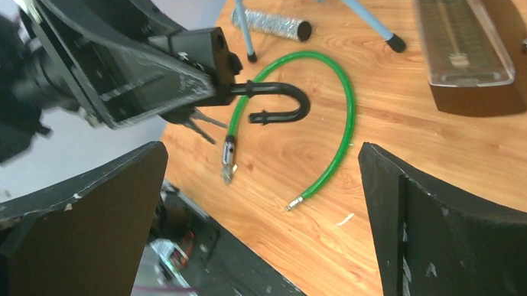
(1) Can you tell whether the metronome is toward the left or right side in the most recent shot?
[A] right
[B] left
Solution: A
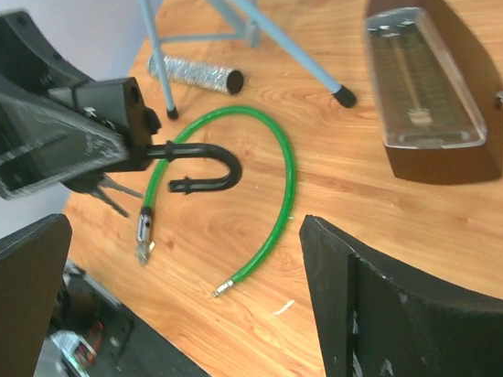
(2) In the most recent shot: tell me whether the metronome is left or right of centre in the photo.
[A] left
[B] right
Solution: B
